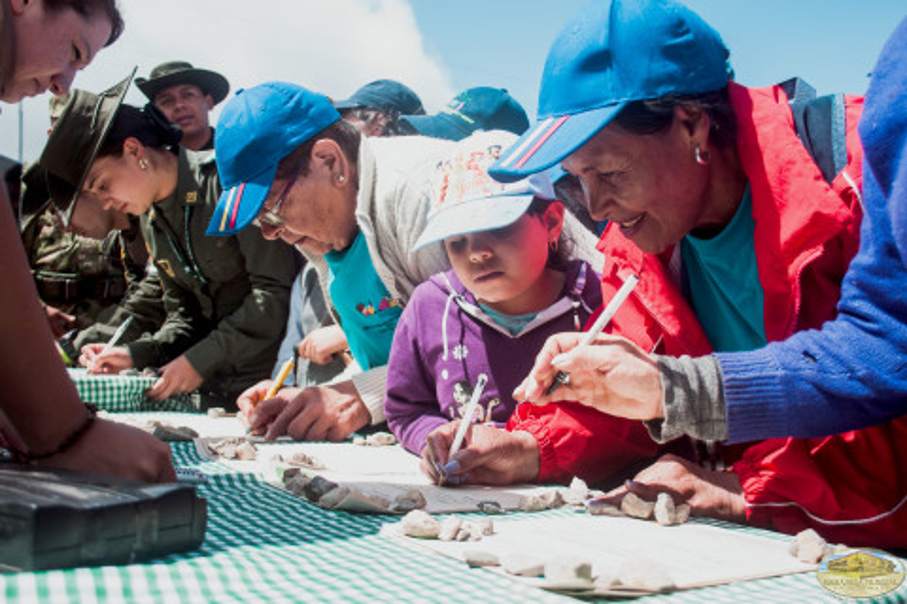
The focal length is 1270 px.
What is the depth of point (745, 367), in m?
1.129
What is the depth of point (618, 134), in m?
1.304
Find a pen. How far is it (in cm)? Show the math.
Location: (598, 325)
Edges: (547, 395), (635, 276)
Apparent size = √((635 - 547)² + (395 - 276)²) = 148 px
Actual size ≈ 15.1 cm
Depth = focal length · actual size / apparent size = 1270 · 15.1 / 148 = 129.6 cm
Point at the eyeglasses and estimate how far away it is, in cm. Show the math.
Location: (274, 208)
Edges: (259, 227), (301, 167)
Apparent size = √((301 - 259)² + (227 - 167)²) = 73 px
Actual size ≈ 11.1 cm
Depth = focal length · actual size / apparent size = 1270 · 11.1 / 73 = 193.1 cm
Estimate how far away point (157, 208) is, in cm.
244.9
